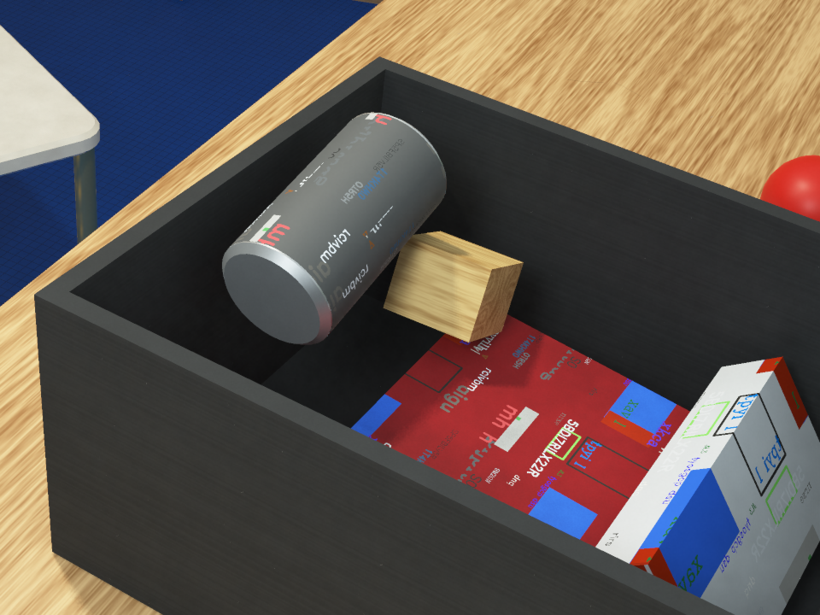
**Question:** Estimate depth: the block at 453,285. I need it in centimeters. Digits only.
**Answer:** 79.3

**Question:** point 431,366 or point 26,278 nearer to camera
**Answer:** point 431,366

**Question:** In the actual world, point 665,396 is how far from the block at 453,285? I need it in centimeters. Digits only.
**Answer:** 17.2

